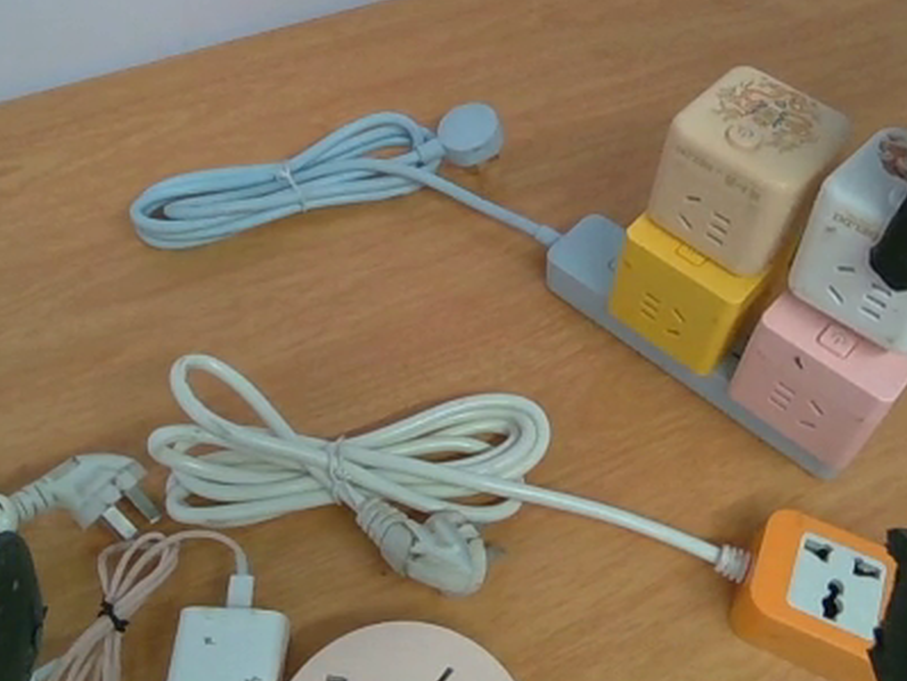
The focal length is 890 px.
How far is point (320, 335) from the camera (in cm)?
46.1
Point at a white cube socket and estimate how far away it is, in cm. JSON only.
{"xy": [750, 149], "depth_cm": 34.0}
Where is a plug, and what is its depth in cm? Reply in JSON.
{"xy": [85, 483], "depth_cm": 37.6}
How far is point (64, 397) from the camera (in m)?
0.438
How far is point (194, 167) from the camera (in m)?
0.539
